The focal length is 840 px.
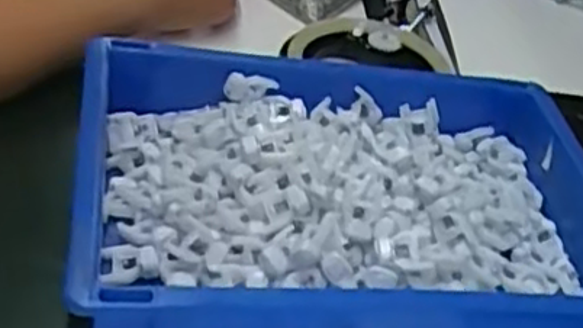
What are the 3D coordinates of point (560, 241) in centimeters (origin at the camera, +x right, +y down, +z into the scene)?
(16.6, 4.8, 51.6)

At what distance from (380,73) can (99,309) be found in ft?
0.827

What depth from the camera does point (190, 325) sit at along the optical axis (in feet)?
1.248

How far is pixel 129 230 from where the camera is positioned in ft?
1.495

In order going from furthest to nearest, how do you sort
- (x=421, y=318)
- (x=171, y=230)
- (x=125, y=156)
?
1. (x=125, y=156)
2. (x=171, y=230)
3. (x=421, y=318)

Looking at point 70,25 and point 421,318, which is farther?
point 70,25

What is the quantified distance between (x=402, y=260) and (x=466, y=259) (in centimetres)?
5.0

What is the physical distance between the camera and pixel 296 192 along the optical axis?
17.63 inches

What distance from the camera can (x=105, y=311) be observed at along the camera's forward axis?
35.9 centimetres

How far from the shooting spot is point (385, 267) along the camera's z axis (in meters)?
0.433

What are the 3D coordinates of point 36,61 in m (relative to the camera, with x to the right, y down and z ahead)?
(-0.168, -0.068, 0.562)

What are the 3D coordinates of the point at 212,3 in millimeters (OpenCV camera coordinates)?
(-58, -118, 621)

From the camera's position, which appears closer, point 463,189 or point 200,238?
point 200,238

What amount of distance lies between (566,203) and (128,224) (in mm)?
269

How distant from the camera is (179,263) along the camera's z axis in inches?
17.14

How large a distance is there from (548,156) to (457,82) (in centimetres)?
7.6

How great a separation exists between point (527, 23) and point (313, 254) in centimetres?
36.2

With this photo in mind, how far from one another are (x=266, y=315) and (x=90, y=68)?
181 millimetres

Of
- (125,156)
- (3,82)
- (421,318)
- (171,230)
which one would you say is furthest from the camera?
(3,82)

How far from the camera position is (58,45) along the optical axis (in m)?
0.564

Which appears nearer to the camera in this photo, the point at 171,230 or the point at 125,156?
the point at 171,230

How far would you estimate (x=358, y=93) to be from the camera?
0.531m

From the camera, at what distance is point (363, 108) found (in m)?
0.538
